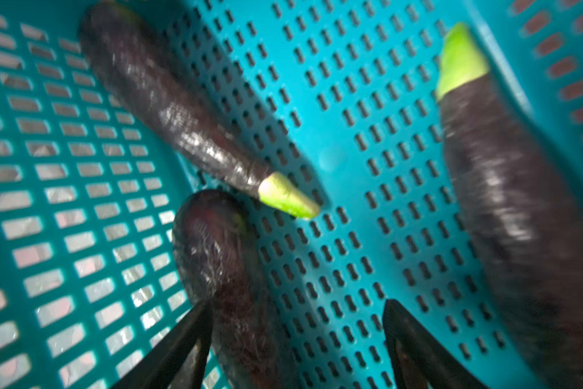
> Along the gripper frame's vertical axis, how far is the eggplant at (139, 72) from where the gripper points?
up by 8.9 cm
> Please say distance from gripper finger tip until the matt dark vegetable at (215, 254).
4.9 cm
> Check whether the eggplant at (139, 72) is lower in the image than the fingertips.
no
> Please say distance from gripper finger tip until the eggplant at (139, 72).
13.5 cm
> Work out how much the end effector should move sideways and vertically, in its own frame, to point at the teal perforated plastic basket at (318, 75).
right by 1.2 cm; up by 8.7 cm
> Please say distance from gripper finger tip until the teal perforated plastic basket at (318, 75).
12.1 cm
